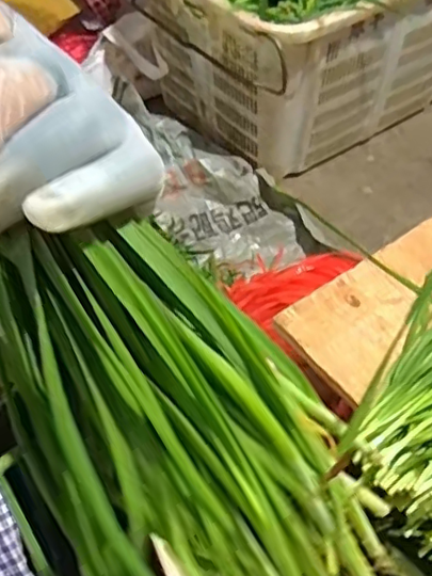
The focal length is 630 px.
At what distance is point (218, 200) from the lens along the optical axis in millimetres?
1197

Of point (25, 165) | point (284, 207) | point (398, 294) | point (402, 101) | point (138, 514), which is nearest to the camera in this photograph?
point (25, 165)

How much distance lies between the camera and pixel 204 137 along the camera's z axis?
1349 millimetres

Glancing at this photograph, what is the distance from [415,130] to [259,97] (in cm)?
46.5

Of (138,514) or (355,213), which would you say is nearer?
(138,514)

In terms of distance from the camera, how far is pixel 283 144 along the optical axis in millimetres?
1211

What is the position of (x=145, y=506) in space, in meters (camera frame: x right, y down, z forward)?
(-0.026, 0.081, 0.233)

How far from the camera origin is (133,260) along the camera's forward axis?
0.229 m

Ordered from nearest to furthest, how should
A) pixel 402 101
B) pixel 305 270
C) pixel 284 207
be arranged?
pixel 305 270, pixel 284 207, pixel 402 101

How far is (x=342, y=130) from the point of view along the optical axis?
131.8cm

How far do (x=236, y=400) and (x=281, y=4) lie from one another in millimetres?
990

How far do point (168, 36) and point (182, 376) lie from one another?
1.191 m

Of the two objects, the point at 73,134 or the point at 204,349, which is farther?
the point at 204,349

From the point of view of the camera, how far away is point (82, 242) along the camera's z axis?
0.220 meters

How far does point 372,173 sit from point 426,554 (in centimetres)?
100.6

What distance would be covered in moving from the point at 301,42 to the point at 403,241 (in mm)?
501

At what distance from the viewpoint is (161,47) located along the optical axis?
4.375ft

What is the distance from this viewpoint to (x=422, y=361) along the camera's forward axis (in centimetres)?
54.7

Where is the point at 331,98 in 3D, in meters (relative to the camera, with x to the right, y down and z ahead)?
(0.220, -0.360, 1.205)

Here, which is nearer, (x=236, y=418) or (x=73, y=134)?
(x=73, y=134)

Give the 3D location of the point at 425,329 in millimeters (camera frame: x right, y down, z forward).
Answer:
(201, 40, 596)

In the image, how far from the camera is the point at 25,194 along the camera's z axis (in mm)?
202

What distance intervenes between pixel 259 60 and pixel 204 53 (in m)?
0.158
